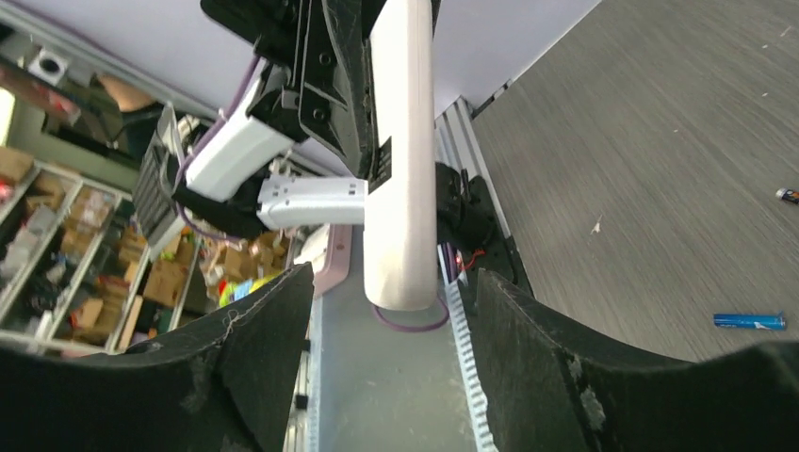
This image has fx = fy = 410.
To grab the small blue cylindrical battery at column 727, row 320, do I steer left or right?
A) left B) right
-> B
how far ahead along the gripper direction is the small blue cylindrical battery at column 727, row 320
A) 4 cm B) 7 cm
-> B
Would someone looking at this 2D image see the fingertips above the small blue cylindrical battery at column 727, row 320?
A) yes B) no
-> A
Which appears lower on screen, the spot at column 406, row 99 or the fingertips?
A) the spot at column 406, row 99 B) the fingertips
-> B
